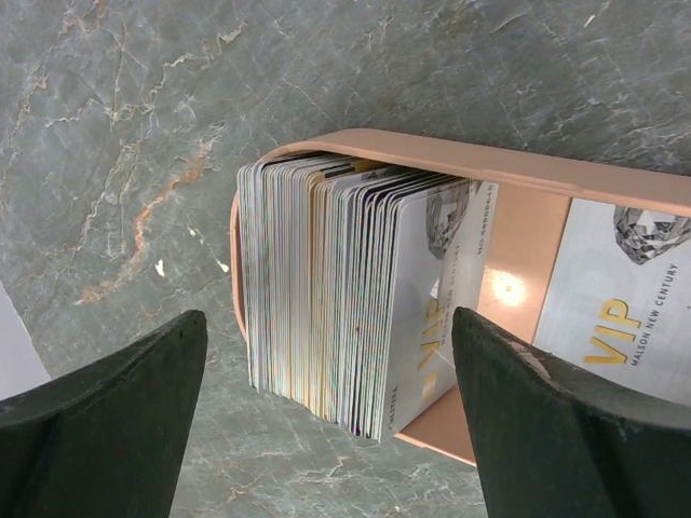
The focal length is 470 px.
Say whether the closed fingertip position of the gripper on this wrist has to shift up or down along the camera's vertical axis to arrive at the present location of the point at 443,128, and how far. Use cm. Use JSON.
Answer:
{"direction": "up", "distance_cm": 6.5}

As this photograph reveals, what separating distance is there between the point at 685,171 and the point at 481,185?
0.058m

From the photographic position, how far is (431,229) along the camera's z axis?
137 millimetres

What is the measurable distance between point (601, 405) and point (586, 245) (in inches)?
3.68

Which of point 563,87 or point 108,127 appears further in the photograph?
point 108,127

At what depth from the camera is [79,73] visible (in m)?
0.234

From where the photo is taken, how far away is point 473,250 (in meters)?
0.162

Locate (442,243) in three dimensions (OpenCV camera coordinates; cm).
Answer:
(2.9, -0.5, 14.4)

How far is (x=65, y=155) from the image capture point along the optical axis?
262 millimetres

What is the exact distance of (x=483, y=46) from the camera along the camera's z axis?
0.150m

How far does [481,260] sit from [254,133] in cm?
10.8

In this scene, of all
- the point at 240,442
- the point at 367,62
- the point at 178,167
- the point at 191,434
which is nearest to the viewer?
the point at 367,62

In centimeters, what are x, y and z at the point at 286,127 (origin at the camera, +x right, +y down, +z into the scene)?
(-2.4, -5.4, 19.2)

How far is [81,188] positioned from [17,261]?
0.113 meters

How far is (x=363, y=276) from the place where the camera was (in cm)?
13.5

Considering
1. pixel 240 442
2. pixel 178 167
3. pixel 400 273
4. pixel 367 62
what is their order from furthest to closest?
pixel 240 442
pixel 178 167
pixel 367 62
pixel 400 273

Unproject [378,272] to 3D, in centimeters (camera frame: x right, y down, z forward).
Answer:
(0.9, 0.4, 13.3)

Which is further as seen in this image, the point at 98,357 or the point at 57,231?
the point at 98,357

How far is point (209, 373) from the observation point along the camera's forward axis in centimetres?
27.6

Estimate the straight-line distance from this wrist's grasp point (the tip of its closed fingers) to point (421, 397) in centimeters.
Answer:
5.0

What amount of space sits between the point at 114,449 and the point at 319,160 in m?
0.094

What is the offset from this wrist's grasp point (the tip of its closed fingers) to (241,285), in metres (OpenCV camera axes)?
(-0.031, -0.010, 0.015)

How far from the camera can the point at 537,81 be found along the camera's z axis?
5.80 inches

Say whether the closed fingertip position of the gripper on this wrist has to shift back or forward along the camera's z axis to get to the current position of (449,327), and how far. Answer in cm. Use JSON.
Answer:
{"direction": "forward", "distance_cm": 1.8}

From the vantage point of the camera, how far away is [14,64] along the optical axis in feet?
0.828

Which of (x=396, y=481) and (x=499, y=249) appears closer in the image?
(x=499, y=249)

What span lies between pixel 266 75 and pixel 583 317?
15.1cm
